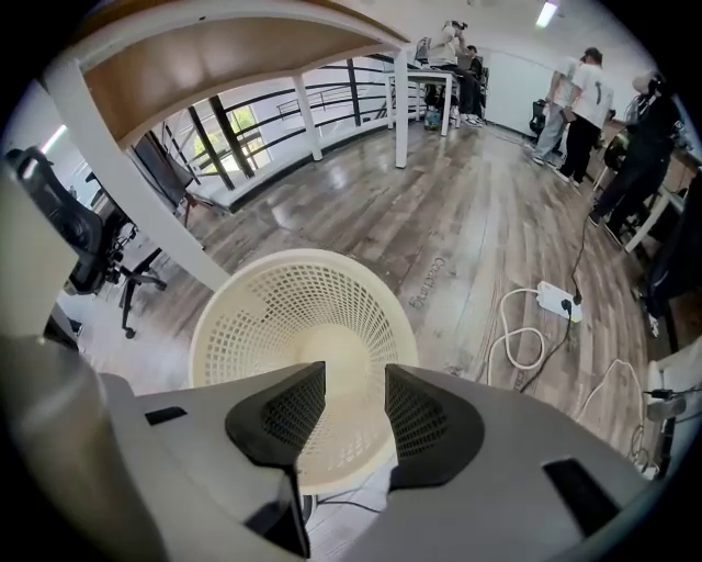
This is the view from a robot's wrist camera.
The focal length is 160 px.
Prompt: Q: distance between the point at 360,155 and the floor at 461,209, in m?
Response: Roughly 0.937m

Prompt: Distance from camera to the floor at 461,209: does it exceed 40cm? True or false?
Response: True

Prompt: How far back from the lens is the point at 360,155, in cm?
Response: Roughly 111.3cm

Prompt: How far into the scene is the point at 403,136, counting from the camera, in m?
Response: Roughly 0.741m

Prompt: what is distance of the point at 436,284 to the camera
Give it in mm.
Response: Roughly 455mm

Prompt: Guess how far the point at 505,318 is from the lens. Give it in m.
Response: Roughly 0.366m

